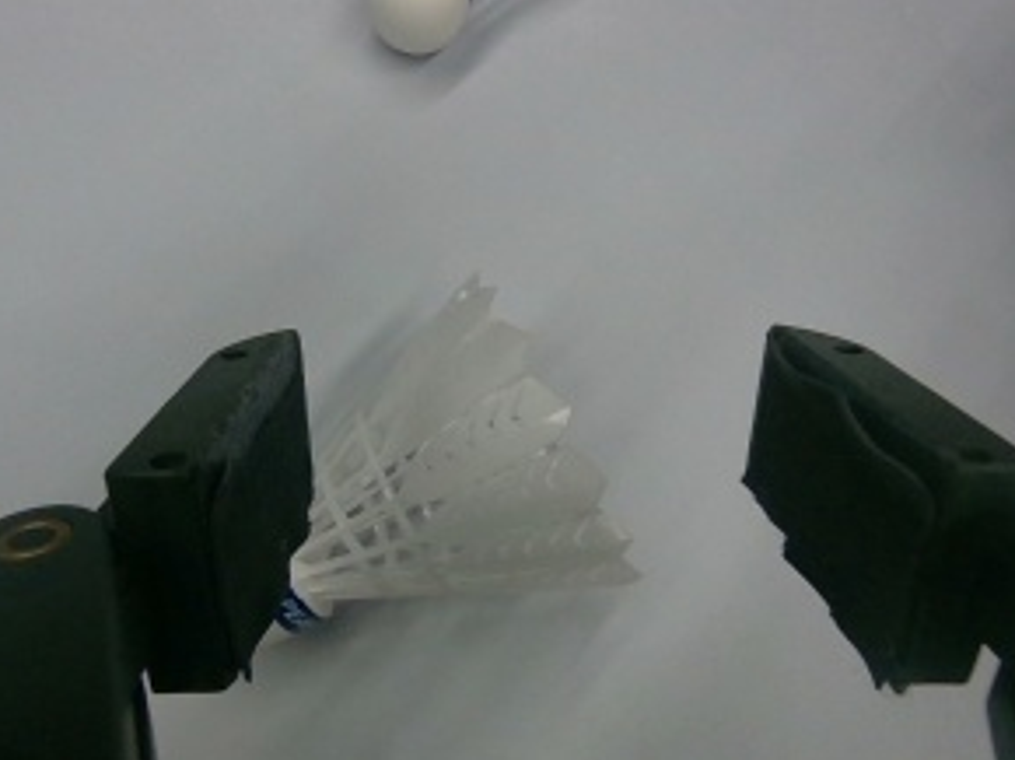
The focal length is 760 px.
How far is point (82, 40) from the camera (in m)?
0.191
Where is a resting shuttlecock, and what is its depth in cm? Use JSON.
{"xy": [456, 509], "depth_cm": 12.6}
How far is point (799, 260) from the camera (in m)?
0.202
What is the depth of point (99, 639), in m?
0.061
